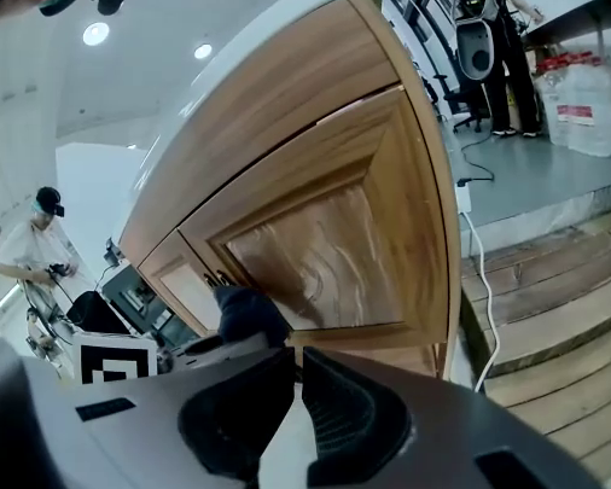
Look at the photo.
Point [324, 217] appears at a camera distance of 162 millimetres.
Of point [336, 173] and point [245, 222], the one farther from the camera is point [245, 222].
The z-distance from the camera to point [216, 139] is 140 millimetres.
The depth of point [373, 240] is 159 millimetres.
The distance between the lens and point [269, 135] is 129 millimetres.
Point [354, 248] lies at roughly 169 millimetres from the camera.
